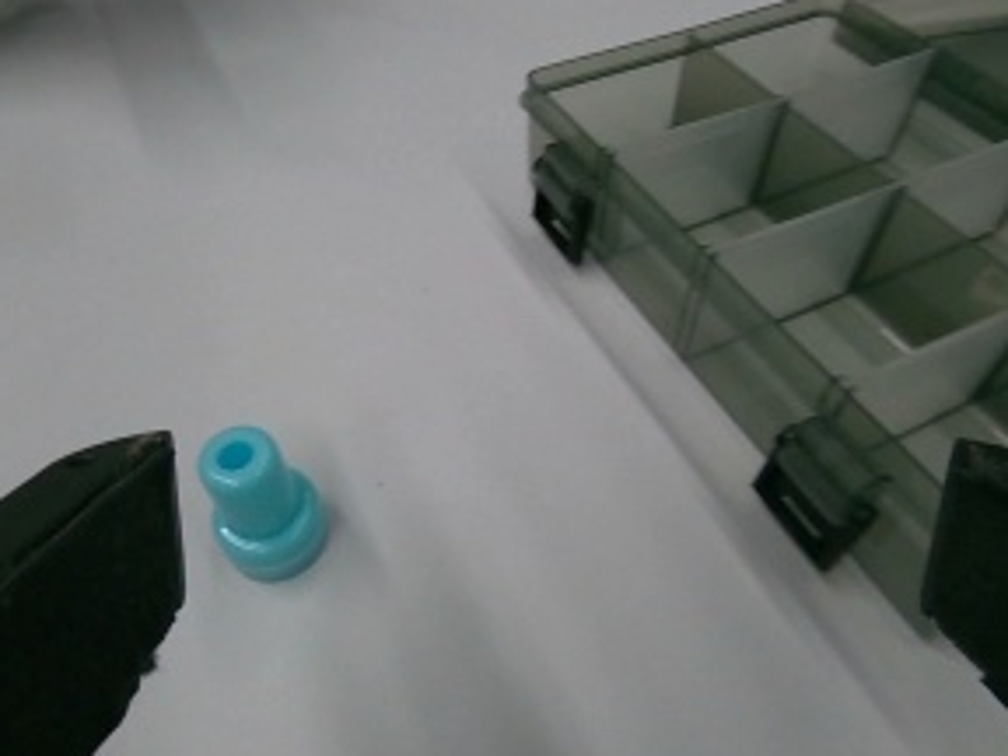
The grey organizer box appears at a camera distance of 204 mm.
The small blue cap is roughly 24 mm across.
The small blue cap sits 168 mm from the camera.
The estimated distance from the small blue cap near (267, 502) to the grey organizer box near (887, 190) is 180 mm.
